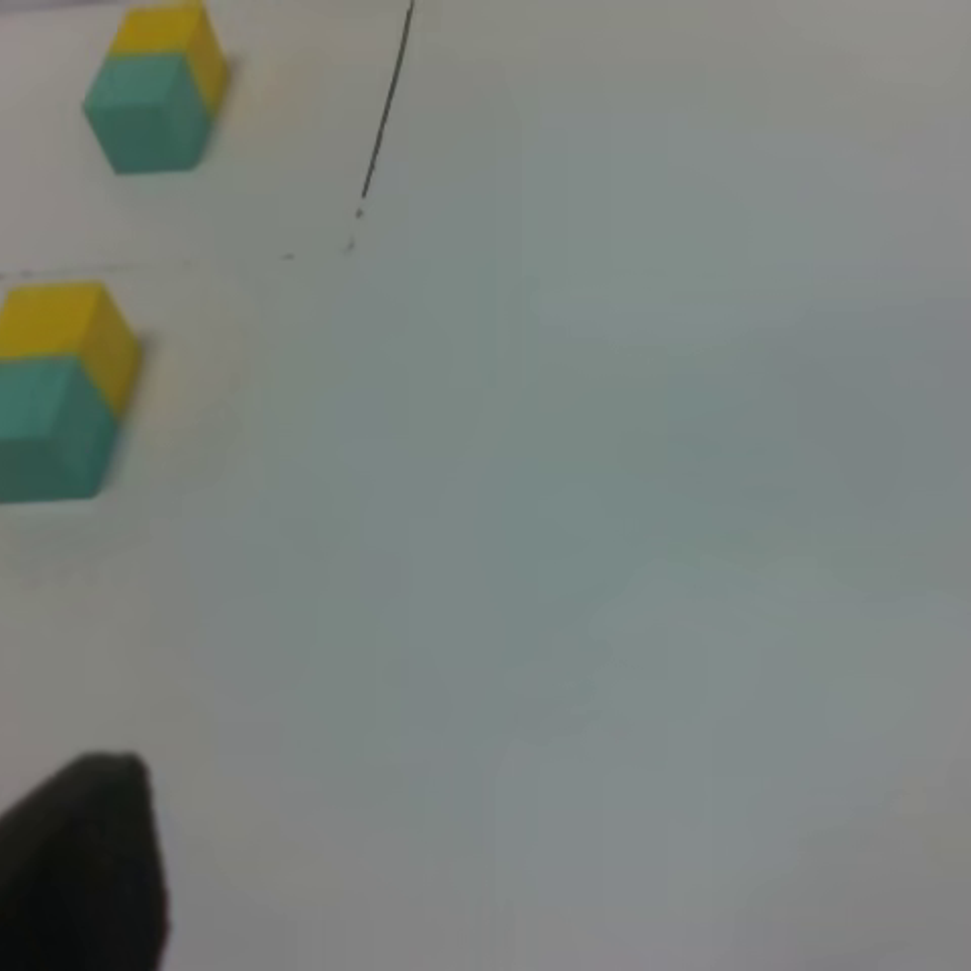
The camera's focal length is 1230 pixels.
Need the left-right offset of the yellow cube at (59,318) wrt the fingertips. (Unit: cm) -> left 17.6 cm
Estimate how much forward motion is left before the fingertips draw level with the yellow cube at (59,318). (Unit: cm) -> ~37.0 cm
